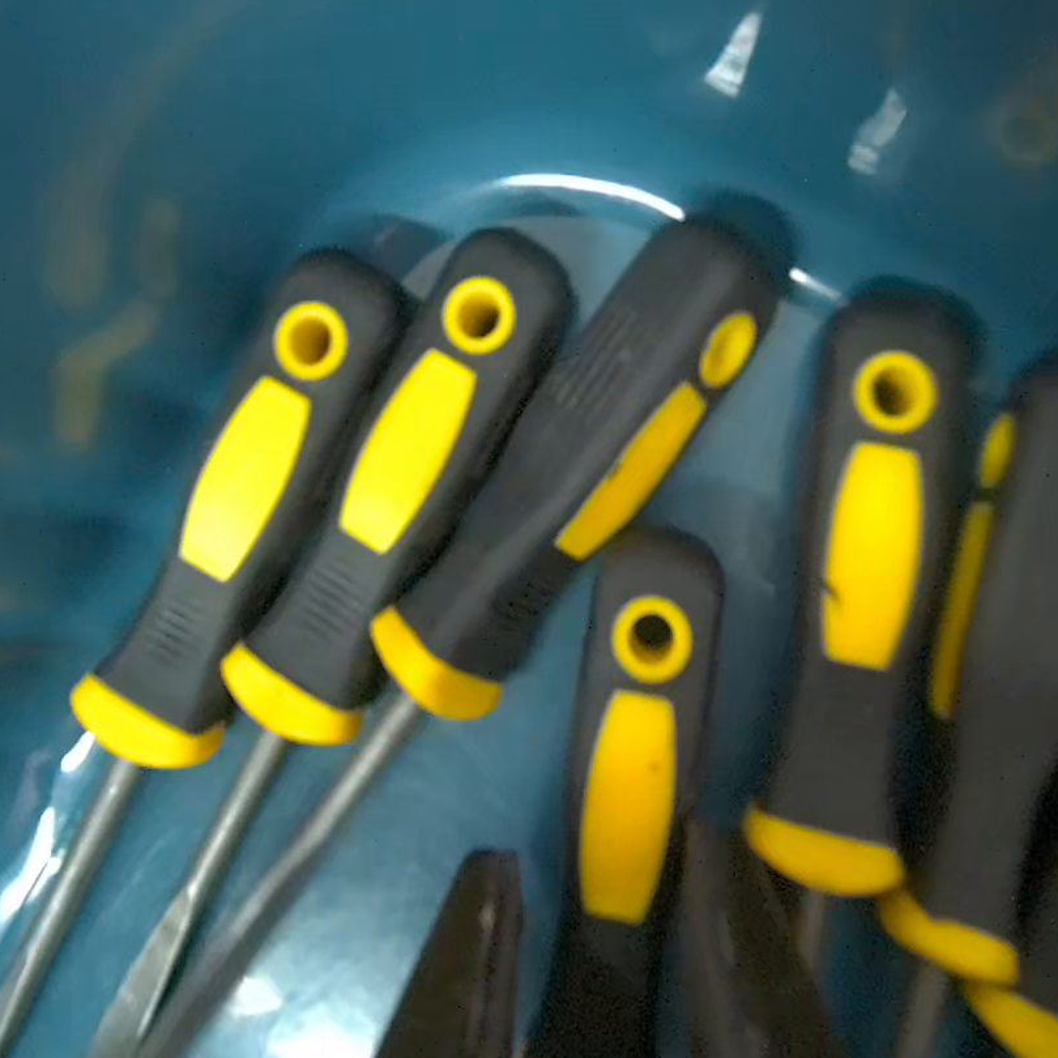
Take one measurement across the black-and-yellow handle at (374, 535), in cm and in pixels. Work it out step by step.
True size ≈ 6.1 cm
Endpoints: (272, 730), (529, 241)
Apparent size = √((529 − 272)² + (730 − 241)²) = 552 px
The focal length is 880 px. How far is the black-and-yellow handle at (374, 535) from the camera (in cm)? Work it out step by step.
Depth = focal length × true size ÷ apparent size = 880 × 6.1 ÷ 552 = 9.7 cm
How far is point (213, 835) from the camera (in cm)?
11.0
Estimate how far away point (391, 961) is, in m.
0.11
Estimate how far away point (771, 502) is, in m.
0.11
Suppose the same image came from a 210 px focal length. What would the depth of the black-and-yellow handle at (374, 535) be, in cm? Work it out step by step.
Depth = focal length × true size ÷ apparent size = 210 × 6.1 ÷ 552 = 2.3 cm
